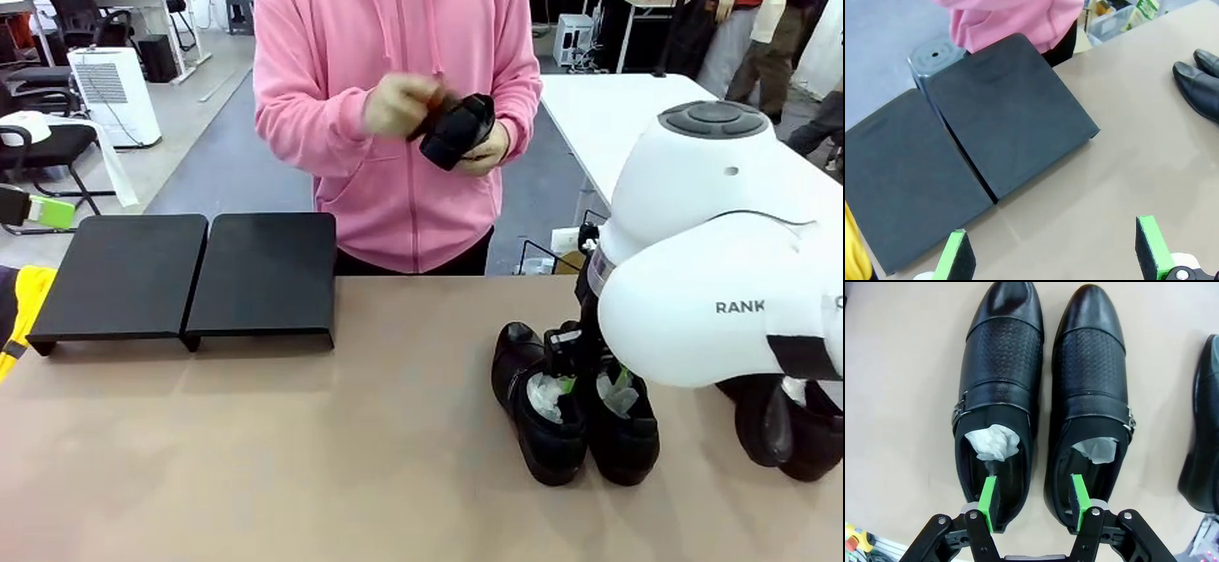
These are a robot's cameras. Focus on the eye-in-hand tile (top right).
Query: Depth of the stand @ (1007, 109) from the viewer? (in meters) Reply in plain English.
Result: The stand @ (1007, 109) appears at a camera distance of 0.511 meters.
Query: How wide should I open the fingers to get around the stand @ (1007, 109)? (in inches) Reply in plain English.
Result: The true width of the stand @ (1007, 109) is 8.3 inches.
